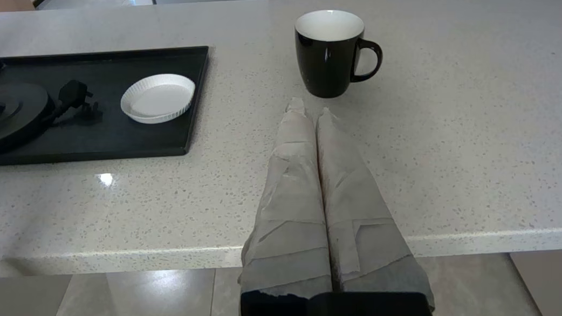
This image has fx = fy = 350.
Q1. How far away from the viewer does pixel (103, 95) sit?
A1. Approximately 50.0 centimeters

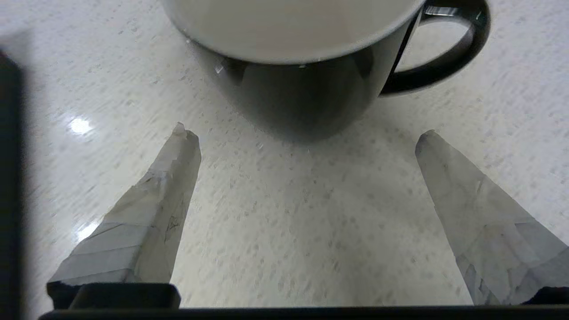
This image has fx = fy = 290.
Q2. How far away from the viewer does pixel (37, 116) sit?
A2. Approximately 19.0 centimeters

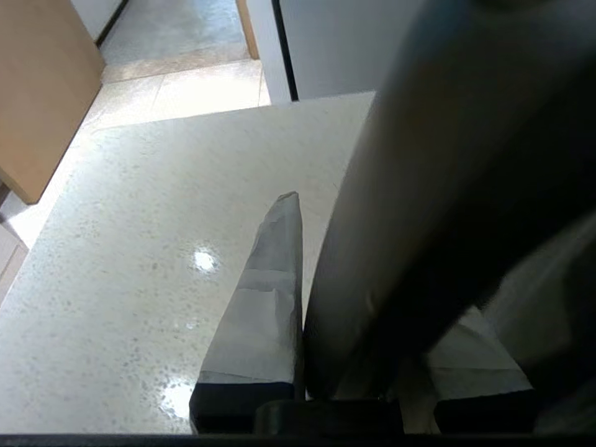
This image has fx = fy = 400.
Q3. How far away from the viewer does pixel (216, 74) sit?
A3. Approximately 256.7 centimeters

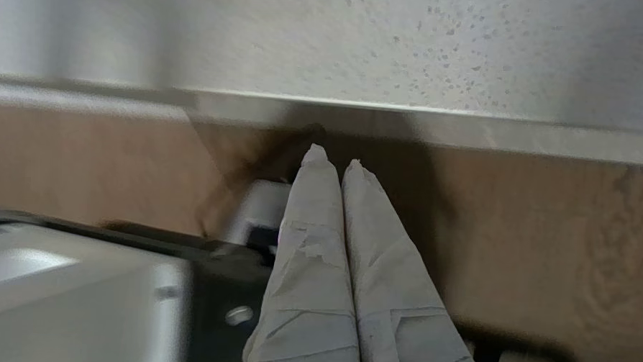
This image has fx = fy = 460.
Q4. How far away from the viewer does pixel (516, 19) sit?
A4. Approximately 28.9 centimeters

